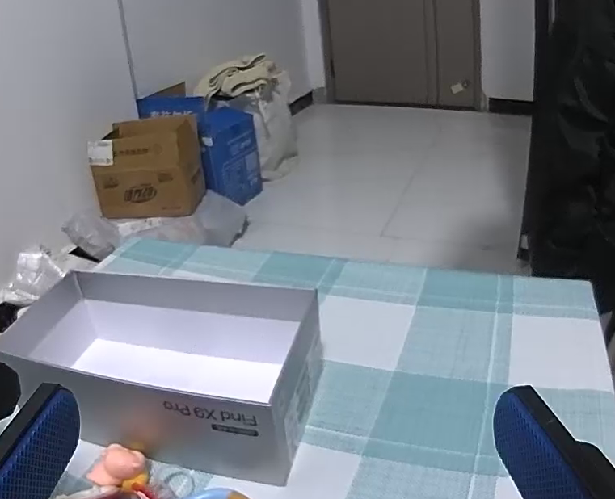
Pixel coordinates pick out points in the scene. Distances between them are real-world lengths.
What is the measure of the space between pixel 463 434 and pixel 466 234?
1.13 metres

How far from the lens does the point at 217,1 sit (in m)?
1.72

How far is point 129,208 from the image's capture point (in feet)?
4.07

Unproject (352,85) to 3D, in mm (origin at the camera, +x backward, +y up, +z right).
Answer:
(-2594, 887, 249)

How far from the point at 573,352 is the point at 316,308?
17.8 centimetres

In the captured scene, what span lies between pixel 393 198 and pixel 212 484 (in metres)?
1.38

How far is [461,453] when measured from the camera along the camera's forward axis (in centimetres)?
24.5

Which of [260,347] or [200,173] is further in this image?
[200,173]

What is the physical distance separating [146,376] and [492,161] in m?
1.72

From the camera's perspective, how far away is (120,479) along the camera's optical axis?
231 mm

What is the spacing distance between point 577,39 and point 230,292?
407mm

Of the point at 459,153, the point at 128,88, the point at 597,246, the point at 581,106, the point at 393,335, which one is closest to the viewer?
the point at 393,335

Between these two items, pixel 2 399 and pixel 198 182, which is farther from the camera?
pixel 198 182

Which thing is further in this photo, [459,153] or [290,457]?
[459,153]

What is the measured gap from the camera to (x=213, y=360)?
1.080ft

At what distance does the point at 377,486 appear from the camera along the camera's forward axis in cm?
23.4

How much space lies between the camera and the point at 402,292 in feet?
1.28

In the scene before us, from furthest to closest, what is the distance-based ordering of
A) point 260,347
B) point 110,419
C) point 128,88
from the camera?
point 128,88 > point 260,347 > point 110,419

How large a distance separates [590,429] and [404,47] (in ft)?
8.04

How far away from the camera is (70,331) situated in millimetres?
329

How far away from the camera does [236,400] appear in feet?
0.70

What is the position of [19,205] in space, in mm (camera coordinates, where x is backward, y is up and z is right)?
(-1079, 107, -706)

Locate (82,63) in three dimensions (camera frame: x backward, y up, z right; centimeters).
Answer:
(-118.9, 50.6, -60.6)
